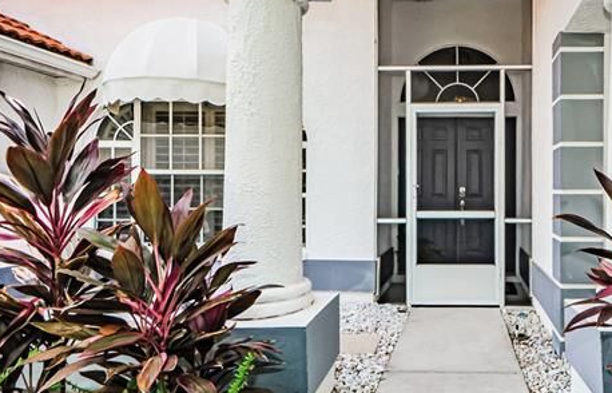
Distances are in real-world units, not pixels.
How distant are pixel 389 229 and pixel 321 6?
3.52 meters

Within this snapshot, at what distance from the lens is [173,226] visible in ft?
10.4

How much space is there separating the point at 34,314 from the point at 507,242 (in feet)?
21.8

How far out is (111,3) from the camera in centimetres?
863

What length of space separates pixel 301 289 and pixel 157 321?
1.14m

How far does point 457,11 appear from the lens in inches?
308

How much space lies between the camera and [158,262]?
3142 millimetres

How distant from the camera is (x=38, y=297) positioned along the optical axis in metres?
3.38

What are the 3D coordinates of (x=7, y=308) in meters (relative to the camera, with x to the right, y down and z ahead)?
(-1.52, 0.61, 3.36)

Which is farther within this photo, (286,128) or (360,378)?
(360,378)

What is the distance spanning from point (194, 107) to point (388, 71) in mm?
2944

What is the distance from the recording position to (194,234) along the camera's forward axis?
3165 millimetres

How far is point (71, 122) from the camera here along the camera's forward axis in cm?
339

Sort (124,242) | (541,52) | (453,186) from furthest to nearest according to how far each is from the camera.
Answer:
1. (453,186)
2. (541,52)
3. (124,242)

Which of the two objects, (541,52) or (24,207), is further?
(541,52)

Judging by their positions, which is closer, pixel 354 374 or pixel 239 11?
pixel 239 11

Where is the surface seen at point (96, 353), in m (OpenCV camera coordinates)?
(-0.97, 0.80, 2.98)

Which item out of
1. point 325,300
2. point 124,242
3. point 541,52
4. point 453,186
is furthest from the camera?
point 453,186

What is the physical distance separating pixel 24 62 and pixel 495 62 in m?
6.58

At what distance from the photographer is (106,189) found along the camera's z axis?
3587mm

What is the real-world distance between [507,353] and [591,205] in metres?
1.82

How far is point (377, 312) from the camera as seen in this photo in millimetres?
6838

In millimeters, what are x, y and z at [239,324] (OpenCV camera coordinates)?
(-374, 880, 3728)
